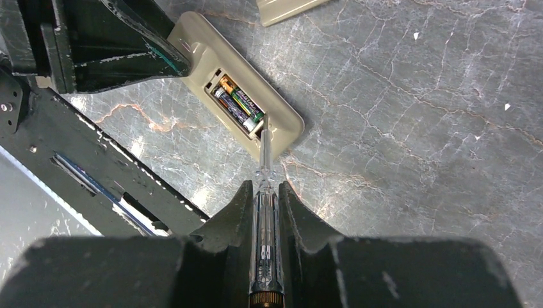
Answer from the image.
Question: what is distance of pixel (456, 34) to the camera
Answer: 17.3 centimeters

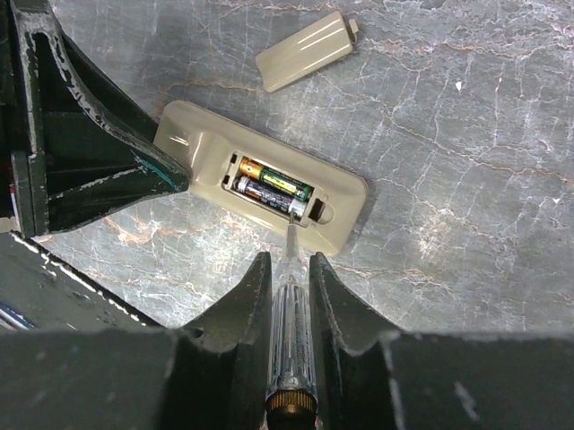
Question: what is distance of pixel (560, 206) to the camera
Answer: 19.8 centimeters

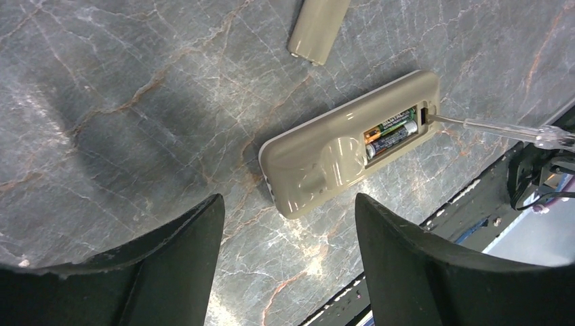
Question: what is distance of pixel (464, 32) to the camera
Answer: 21.4 centimeters

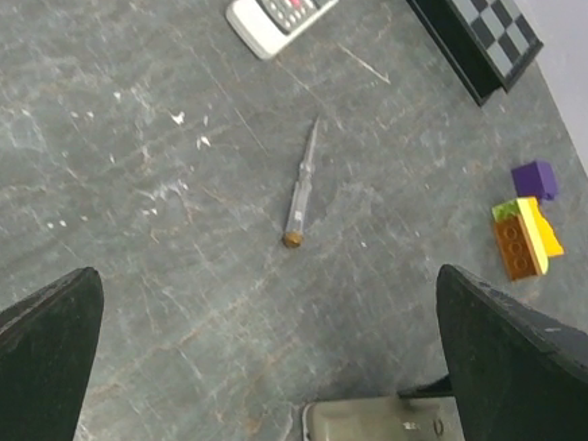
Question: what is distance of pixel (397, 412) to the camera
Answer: 42.9 centimeters

